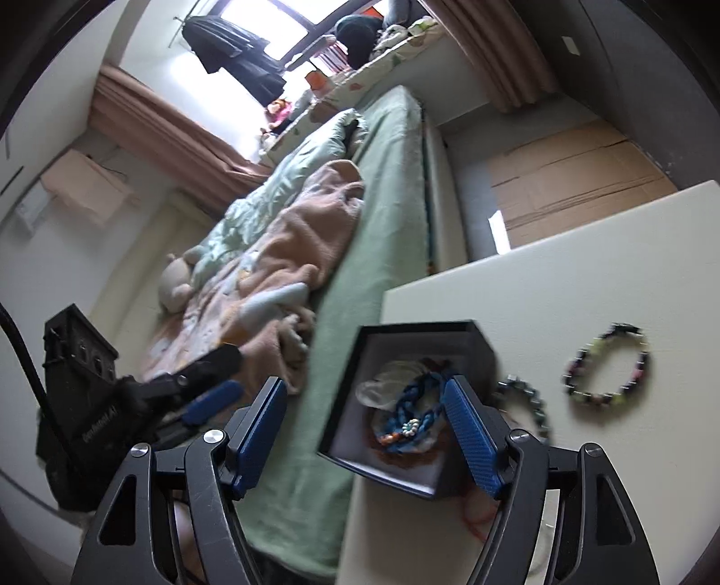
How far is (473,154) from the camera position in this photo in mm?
1133

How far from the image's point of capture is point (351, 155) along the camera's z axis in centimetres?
72.9

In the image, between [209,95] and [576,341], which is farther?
[209,95]

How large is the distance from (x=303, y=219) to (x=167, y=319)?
1.42 m

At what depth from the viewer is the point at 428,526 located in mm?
156

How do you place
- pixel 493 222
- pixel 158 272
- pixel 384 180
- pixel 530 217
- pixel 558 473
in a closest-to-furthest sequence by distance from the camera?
pixel 558 473
pixel 384 180
pixel 530 217
pixel 493 222
pixel 158 272

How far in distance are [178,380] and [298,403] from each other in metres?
0.23

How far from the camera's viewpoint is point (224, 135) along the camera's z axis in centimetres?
157.1

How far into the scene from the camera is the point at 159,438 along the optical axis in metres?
0.15

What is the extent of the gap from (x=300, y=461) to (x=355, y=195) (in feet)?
1.57

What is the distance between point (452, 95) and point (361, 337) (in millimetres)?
1607

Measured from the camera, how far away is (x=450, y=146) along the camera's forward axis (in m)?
1.31

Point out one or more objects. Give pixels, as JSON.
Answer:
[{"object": "beaded bracelet", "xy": [608, 365]}]

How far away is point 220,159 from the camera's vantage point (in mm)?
1581

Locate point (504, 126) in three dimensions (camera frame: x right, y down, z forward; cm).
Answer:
(72.6, -95.1, 106.9)

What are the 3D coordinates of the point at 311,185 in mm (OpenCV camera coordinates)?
(-123, -287, 590)

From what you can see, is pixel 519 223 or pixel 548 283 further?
pixel 519 223

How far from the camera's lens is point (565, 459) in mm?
60
